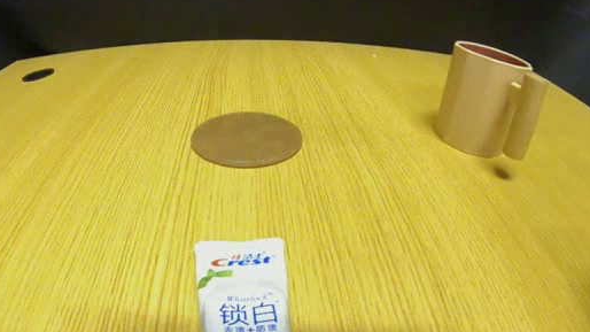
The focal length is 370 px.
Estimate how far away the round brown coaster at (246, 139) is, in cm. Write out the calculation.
True span ~ 8.9 cm
Edges: (191, 140), (302, 140)
Span in the image = 302 - 191 = 111 px
Distance = focal length * true span / span in the image = 370 * 8.9 / 111 = 29.7 cm
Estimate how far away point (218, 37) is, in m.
0.549
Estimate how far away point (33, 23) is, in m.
0.479
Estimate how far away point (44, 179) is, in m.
0.243
